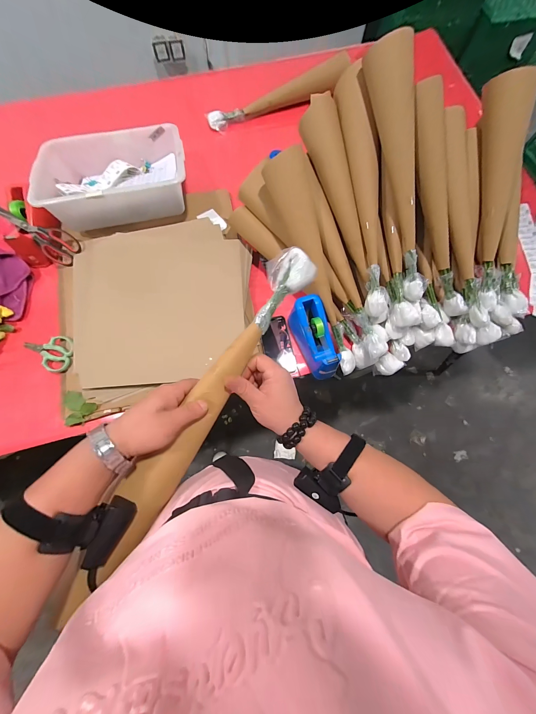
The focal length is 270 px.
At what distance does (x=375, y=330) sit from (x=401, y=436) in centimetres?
103.1

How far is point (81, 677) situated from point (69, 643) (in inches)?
1.96

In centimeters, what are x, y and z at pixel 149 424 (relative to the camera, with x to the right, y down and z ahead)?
(-14.0, 8.0, 31.5)

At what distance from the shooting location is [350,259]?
0.712 m

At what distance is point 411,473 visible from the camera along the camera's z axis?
348mm

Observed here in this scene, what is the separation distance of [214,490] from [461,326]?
758 mm

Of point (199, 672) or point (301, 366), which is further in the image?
point (301, 366)

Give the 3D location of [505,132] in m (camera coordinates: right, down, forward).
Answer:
(0.562, -0.530, 0.628)

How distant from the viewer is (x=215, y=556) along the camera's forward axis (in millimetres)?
246

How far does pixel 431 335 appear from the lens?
0.736 metres

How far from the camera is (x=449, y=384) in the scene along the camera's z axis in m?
1.550

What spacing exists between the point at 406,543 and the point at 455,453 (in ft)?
5.080

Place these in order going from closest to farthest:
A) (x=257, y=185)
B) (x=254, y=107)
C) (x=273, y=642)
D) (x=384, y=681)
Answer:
(x=384, y=681) → (x=273, y=642) → (x=257, y=185) → (x=254, y=107)

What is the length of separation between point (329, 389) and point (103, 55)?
260.1 centimetres

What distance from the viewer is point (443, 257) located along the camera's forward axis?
71.1cm

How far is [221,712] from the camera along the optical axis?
0.527 ft

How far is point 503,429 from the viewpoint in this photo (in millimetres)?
1498

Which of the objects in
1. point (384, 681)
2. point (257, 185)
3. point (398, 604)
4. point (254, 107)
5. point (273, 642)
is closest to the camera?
point (384, 681)

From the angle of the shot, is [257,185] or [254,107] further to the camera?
[254,107]

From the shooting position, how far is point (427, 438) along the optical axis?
4.841ft

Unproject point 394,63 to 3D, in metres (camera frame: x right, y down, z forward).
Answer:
(0.259, -0.603, 0.546)

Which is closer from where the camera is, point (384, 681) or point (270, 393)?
point (384, 681)

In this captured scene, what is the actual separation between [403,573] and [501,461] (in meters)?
1.729
